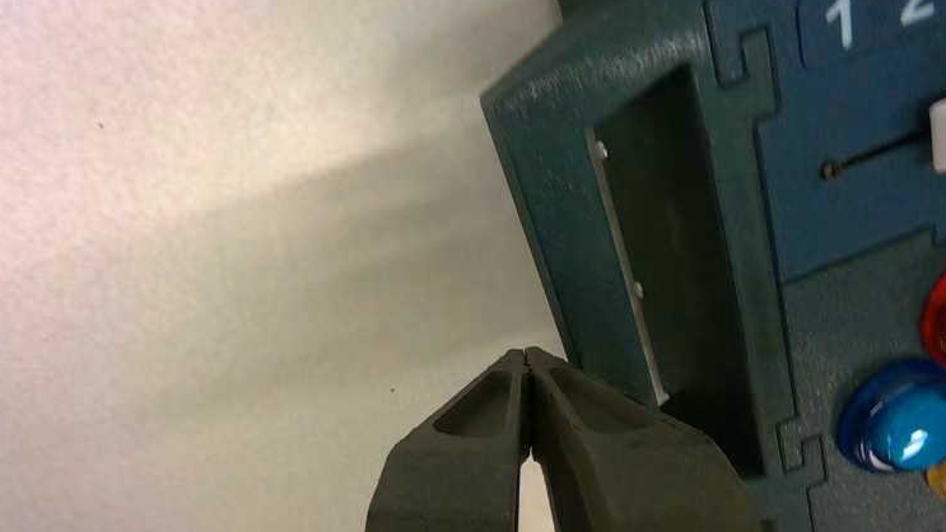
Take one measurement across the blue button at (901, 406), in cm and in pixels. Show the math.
Actual size: about 2.8 cm
Opposite edges: (899, 362), (904, 469)
Size in pixels = sqrt((904 - 899)^2 + (469 - 362)^2) = 107 px
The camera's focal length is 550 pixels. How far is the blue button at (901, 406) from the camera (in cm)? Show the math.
Depth = focal length * actual size / size in pixels = 550 * 2.8 / 107 = 14.4 cm
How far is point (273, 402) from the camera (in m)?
0.215
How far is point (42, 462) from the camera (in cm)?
20.9
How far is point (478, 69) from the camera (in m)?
0.184
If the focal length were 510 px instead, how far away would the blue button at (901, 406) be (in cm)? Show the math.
Depth = focal length * actual size / size in pixels = 510 * 2.8 / 107 = 13.3 cm
